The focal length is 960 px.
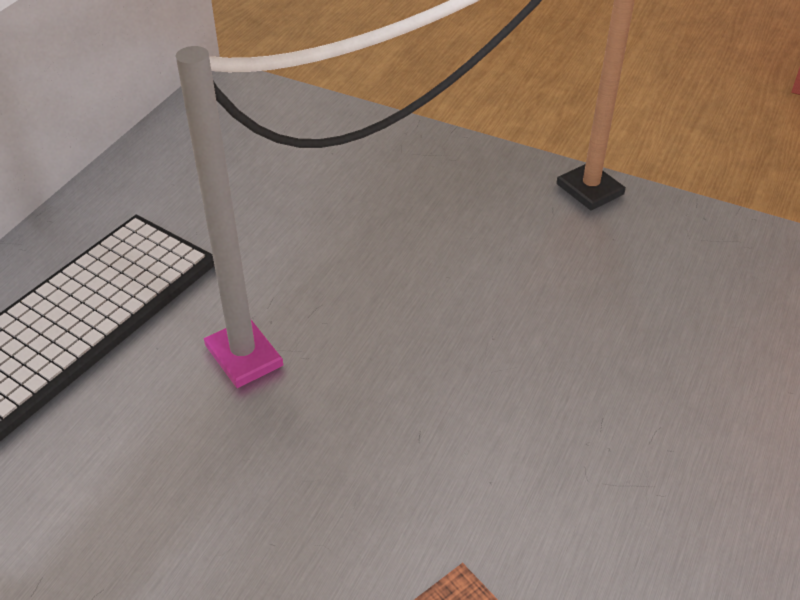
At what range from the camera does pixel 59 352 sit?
3.238ft

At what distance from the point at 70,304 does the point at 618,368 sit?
0.587 m

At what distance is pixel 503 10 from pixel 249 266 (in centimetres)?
202.7

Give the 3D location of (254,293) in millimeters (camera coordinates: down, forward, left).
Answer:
(-7, 1072, 162)

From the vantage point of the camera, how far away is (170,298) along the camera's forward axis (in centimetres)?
105.7

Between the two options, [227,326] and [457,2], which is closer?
[457,2]

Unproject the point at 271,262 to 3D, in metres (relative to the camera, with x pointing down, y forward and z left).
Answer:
(-0.043, 1.107, 0.148)

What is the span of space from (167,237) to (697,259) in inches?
24.20

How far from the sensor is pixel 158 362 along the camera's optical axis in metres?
1.000

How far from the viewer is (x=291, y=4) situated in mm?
2911

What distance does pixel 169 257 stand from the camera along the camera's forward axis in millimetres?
1088

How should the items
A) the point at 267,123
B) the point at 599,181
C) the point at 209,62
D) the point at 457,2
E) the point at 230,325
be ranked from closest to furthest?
the point at 209,62
the point at 457,2
the point at 230,325
the point at 599,181
the point at 267,123

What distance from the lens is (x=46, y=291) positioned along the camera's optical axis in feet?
3.443

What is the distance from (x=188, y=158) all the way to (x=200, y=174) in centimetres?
44.1

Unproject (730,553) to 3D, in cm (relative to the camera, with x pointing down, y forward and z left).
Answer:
(22.3, 84.5, -29.1)

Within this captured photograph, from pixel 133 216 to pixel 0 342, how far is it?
0.744 ft

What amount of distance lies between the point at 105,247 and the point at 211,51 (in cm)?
43.3

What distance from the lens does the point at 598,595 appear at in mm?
817

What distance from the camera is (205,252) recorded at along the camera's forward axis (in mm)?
1099

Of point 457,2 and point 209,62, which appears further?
point 457,2

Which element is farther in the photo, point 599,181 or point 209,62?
point 599,181

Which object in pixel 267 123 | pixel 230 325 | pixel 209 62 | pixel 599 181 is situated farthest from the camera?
pixel 267 123

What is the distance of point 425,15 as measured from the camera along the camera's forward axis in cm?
86.4
